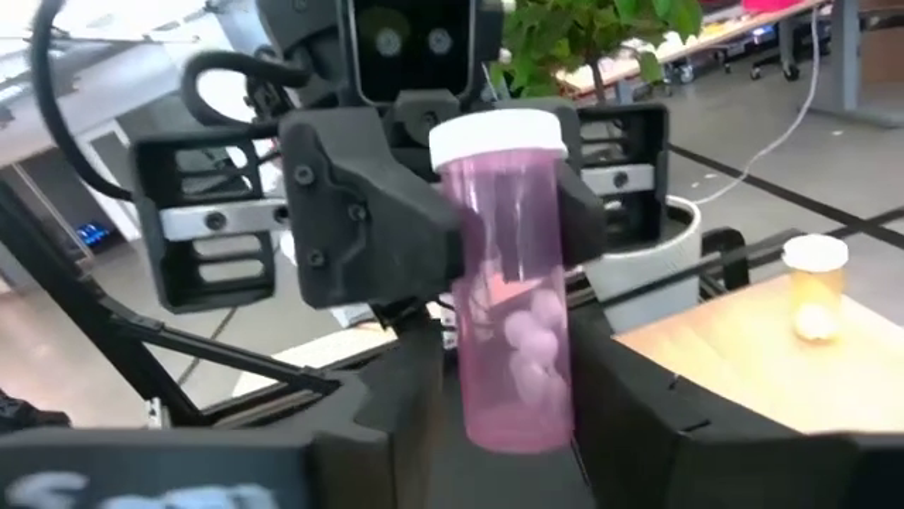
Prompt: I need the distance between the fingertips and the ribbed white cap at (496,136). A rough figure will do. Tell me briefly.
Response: 2 inches in a straight line.

